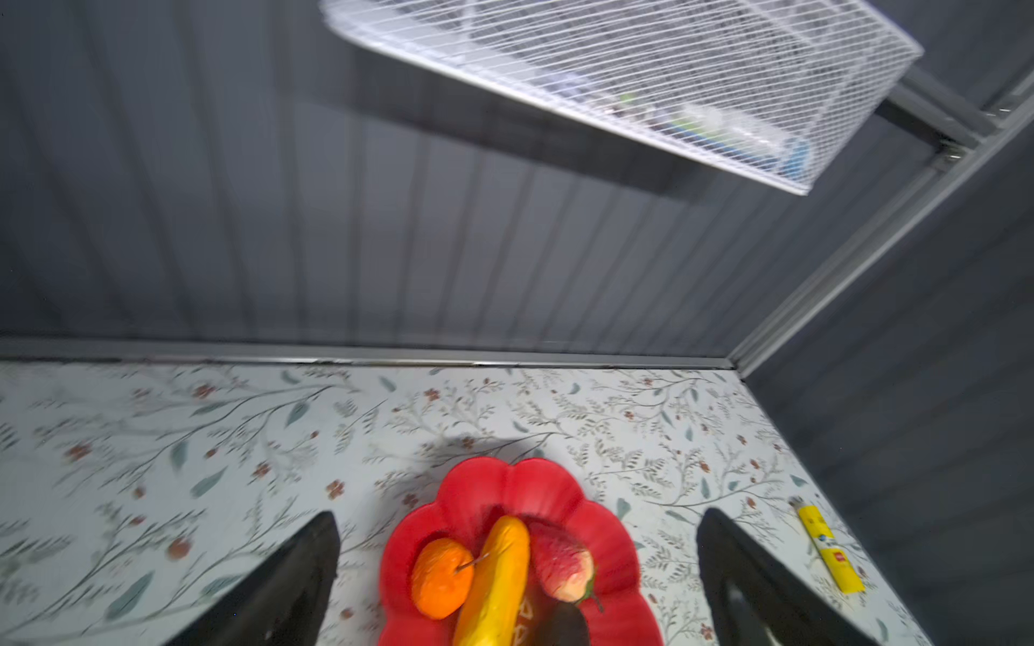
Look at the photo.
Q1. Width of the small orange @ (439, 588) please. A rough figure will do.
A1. Roughly 50 millimetres

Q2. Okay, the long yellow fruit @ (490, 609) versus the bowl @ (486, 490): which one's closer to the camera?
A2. The long yellow fruit

